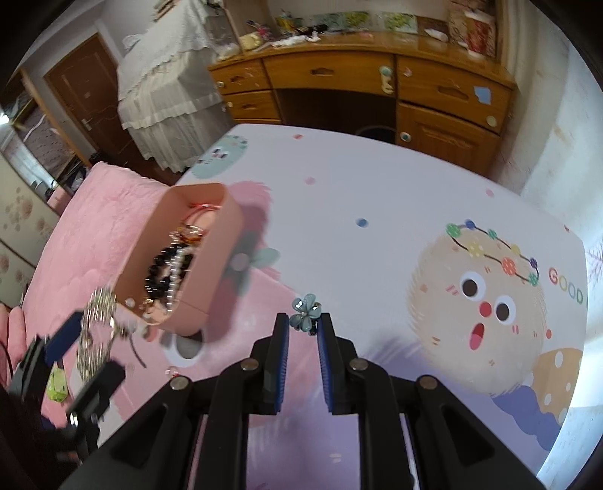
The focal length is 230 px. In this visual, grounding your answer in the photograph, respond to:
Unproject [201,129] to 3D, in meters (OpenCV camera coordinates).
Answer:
(-0.545, -0.700, 1.016)

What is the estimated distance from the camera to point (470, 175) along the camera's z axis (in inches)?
9.00

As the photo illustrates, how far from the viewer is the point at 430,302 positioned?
18.0 cm

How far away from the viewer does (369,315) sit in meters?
0.189

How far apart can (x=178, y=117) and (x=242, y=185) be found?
125.6 cm

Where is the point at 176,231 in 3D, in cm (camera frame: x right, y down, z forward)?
(-17.9, -4.0, 29.0)

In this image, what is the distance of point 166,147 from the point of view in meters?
1.337

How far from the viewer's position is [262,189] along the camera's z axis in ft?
0.957

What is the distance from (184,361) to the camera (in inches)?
8.12

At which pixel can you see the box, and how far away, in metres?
[211, 264], 0.223 metres

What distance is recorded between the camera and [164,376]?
0.202 meters

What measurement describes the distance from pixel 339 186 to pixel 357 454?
11.00 inches

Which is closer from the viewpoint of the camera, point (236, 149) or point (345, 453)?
point (345, 453)

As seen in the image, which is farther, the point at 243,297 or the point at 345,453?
the point at 243,297

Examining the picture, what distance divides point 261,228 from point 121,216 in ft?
2.269

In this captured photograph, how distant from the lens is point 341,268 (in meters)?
0.216

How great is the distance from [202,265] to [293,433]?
0.577 ft

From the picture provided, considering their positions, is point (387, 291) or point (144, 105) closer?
point (387, 291)

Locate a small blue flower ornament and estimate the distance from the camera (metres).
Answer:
(306, 314), 0.128 metres
